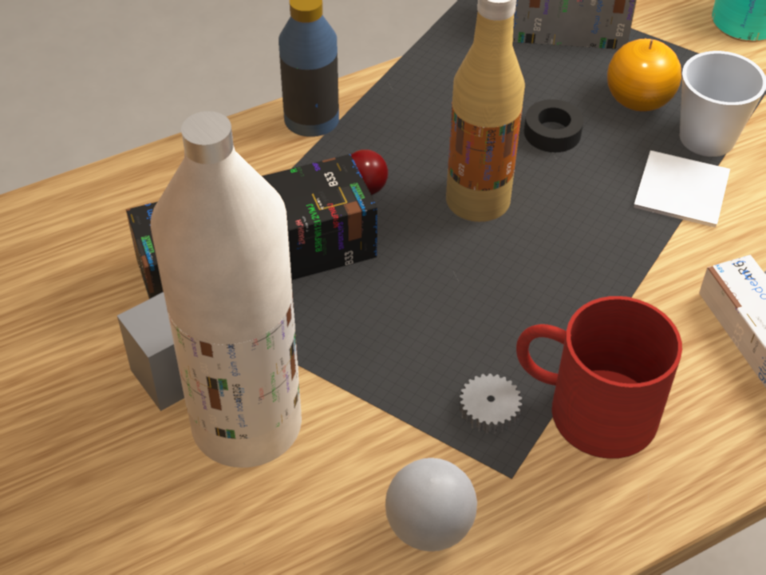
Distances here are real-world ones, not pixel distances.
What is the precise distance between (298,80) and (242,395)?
1.239ft

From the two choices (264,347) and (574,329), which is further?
(574,329)

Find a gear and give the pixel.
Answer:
(490, 403)

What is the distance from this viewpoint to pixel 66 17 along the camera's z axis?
2608mm

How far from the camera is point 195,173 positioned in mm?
741

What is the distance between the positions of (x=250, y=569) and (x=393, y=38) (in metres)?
1.843

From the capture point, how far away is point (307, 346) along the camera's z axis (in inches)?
39.97

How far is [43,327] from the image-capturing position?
1027mm

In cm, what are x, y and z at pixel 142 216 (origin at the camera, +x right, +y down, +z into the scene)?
(-20.2, -5.9, 102.1)

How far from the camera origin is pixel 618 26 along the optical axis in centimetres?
125.1

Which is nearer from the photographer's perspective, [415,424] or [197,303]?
[197,303]

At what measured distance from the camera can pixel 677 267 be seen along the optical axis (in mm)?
1077

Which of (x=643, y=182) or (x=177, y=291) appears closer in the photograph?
(x=177, y=291)

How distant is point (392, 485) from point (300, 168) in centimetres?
31.9

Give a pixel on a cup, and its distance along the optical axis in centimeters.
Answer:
[712, 117], 112.3 centimeters

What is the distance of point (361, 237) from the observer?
1.053 metres

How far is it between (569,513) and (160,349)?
0.333m

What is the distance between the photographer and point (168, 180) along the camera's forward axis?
1.143m

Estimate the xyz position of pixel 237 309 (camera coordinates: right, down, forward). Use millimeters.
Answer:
(-95, 14, 795)
